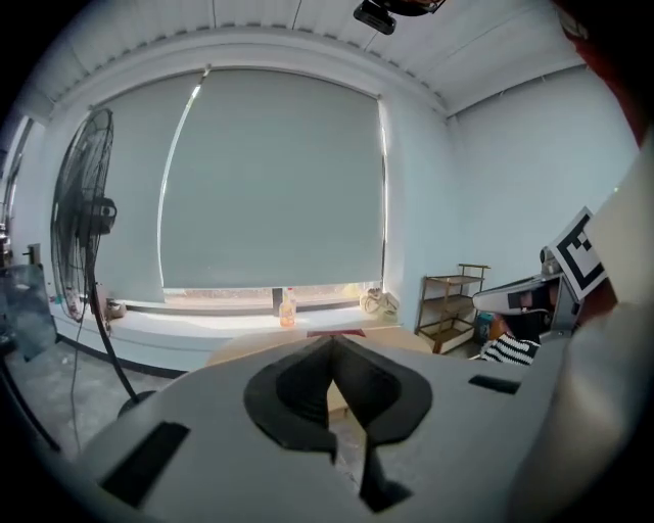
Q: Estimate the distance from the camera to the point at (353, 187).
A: 46 in.
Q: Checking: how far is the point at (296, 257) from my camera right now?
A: 42 in.
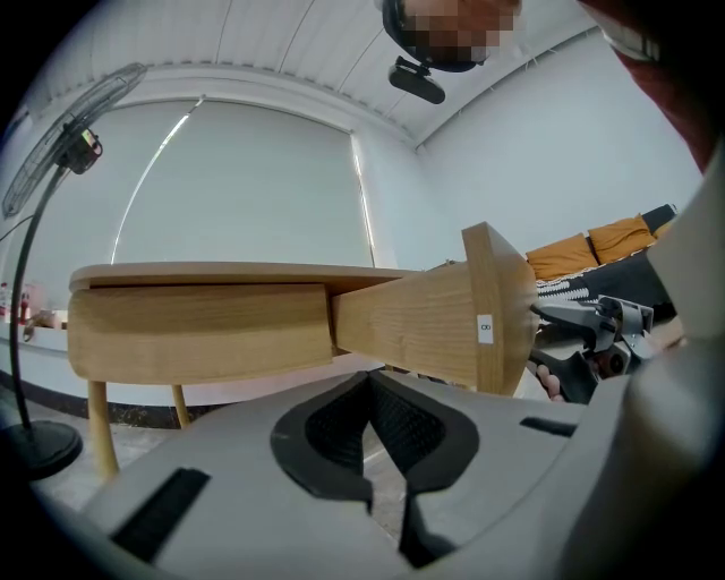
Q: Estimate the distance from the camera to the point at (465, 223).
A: 67 in.
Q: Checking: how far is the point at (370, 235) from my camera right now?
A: 55 in.
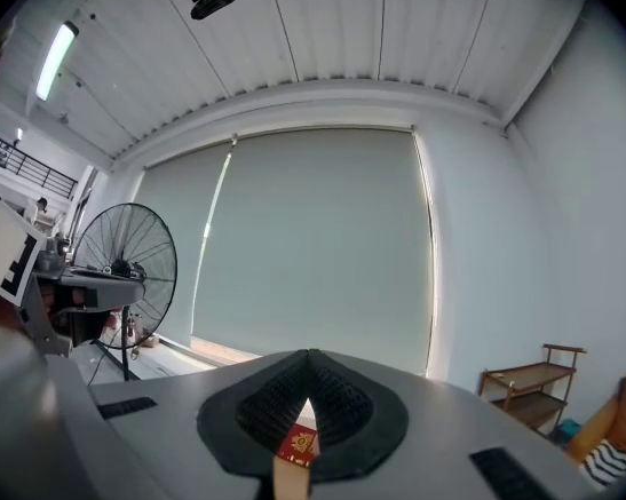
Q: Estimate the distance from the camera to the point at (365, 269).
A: 43 in.
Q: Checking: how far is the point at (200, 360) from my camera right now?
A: 44 in.
